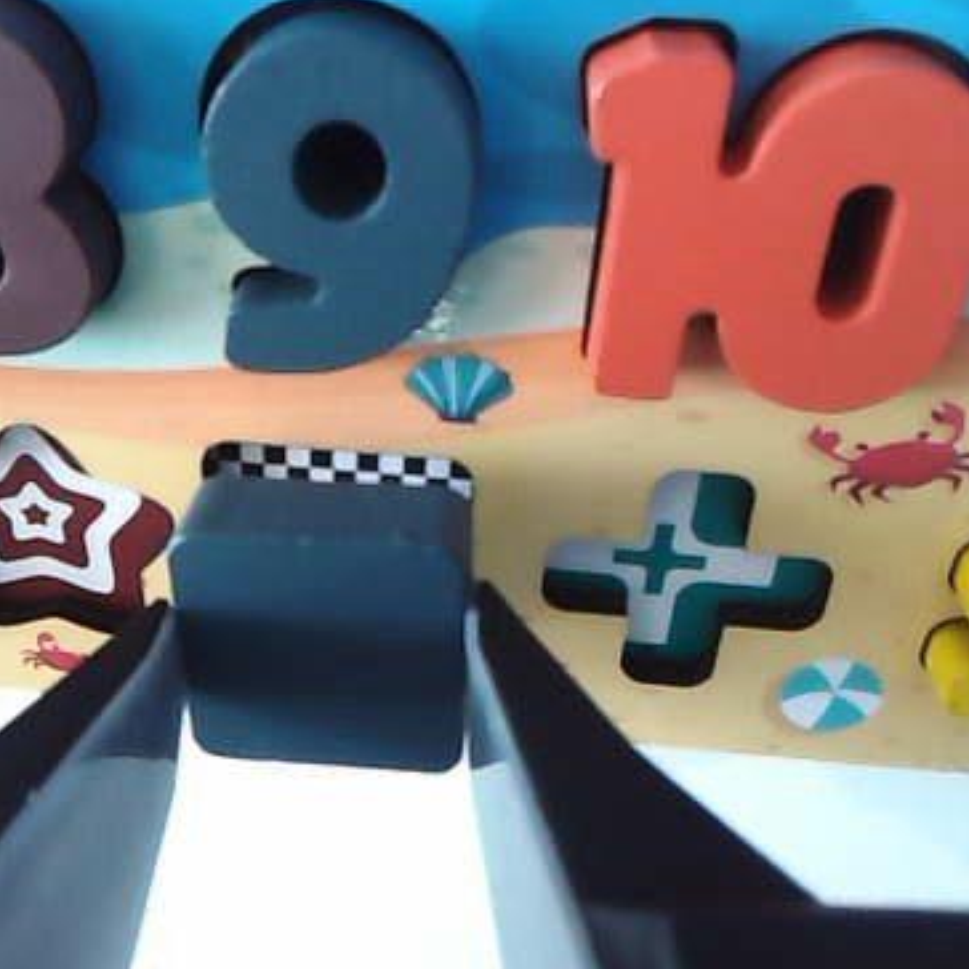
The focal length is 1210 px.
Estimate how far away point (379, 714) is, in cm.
13.6
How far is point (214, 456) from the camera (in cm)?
15.0
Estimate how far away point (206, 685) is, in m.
0.136
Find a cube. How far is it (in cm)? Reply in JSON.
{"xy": [320, 626], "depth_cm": 13.1}
